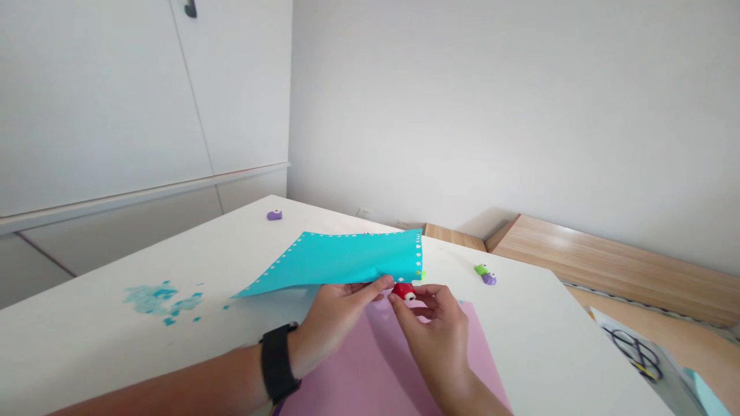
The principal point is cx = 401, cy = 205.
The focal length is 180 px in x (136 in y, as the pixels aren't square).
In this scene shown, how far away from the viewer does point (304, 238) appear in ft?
1.440

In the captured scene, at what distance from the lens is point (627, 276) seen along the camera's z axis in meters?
1.054

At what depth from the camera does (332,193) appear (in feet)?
3.745

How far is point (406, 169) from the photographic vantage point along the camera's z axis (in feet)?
3.554

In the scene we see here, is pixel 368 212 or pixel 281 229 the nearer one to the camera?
pixel 281 229

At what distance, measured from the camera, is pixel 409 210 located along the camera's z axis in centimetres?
119.7

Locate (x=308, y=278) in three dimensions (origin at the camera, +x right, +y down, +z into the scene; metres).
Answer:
(-0.144, 0.151, 0.280)

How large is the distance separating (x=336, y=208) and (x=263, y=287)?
94.0 cm

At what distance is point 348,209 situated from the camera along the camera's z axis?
1.208m

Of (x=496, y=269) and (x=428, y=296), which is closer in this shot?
(x=428, y=296)

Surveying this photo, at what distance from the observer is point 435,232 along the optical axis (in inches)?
44.57

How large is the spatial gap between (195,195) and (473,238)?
4.468 feet

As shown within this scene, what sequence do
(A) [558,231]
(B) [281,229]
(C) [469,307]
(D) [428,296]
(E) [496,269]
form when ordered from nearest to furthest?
1. (D) [428,296]
2. (C) [469,307]
3. (B) [281,229]
4. (E) [496,269]
5. (A) [558,231]

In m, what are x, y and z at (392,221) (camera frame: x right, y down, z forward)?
(-0.064, 0.156, 1.272)

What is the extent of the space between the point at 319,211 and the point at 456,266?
1.510 feet

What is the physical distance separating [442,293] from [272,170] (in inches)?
39.87

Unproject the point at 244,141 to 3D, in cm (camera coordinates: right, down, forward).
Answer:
(-146.4, -78.1, 167.3)

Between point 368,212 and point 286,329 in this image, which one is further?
point 368,212

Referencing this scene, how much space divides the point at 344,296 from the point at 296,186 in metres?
1.049

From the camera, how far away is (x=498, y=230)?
1.137 m

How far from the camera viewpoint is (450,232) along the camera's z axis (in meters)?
1.160

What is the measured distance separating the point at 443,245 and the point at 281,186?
37.60 inches

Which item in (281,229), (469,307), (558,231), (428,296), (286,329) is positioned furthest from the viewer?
(558,231)
